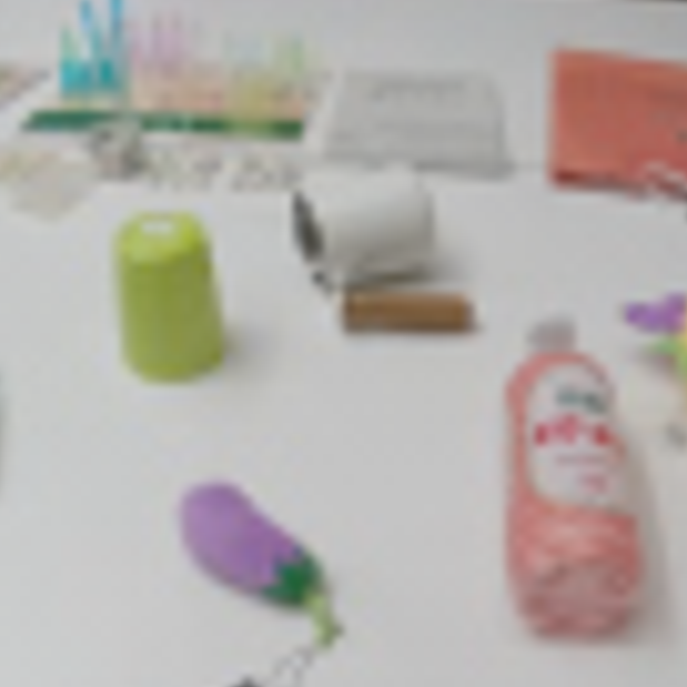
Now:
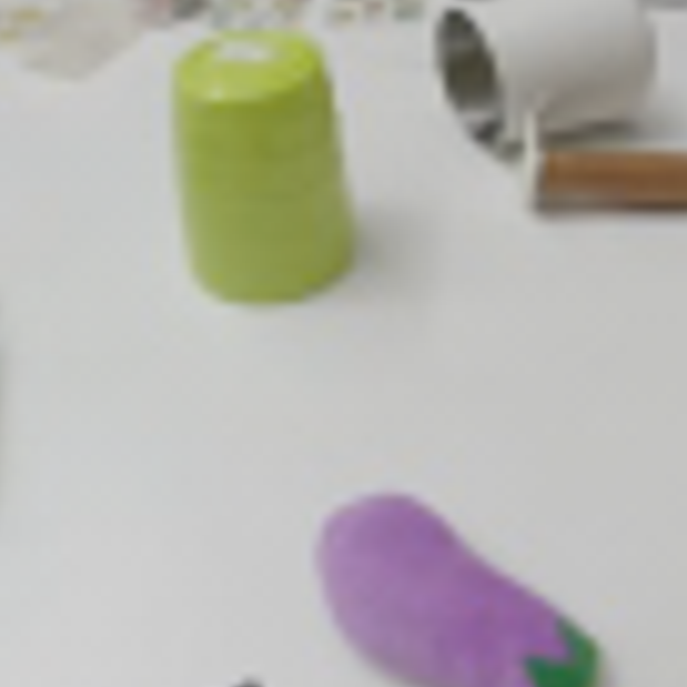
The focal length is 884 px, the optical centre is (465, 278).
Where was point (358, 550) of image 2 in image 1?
[195, 505]
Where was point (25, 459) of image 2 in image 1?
[17, 462]
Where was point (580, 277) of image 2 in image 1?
[364, 373]
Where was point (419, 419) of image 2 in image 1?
[248, 450]
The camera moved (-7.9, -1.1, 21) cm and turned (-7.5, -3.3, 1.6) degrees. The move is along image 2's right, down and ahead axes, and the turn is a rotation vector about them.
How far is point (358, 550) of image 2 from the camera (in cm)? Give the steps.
Match in image 1: (195, 505)
Lens distortion: too large to triangulate
Estimated depth ≈ 22.7 cm
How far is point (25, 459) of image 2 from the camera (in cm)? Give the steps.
Match in image 1: (17, 462)
Lens distortion: too large to triangulate
Estimated depth ≈ 27.8 cm
